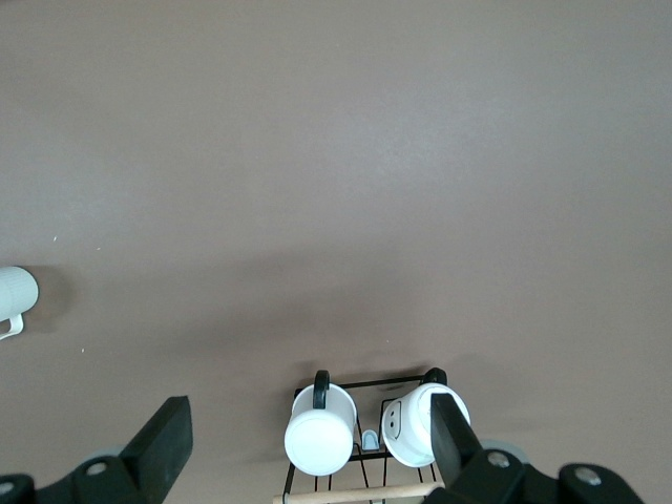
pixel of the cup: x=16, y=295
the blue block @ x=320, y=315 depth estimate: not in this picture
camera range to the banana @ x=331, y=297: banana not found
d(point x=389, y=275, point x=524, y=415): 320 millimetres
